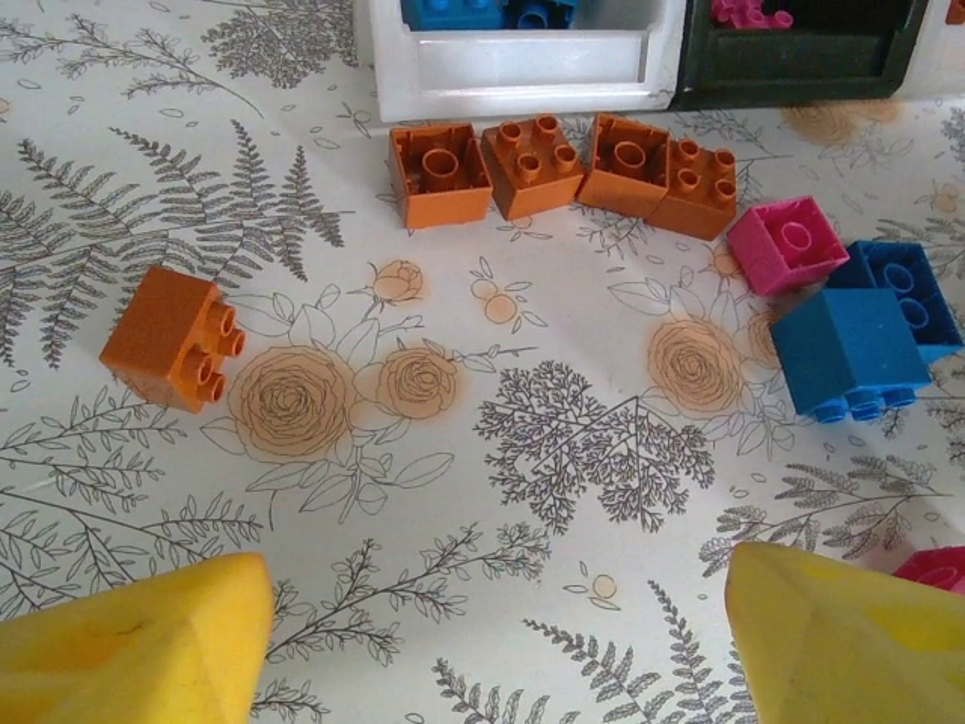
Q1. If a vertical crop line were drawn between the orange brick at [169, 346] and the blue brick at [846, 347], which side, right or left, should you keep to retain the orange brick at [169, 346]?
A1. left

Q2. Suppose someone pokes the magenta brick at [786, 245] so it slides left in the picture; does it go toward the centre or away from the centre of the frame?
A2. toward the centre

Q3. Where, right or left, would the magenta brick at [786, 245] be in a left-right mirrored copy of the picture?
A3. left

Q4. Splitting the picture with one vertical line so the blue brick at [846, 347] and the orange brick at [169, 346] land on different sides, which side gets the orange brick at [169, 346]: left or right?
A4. left

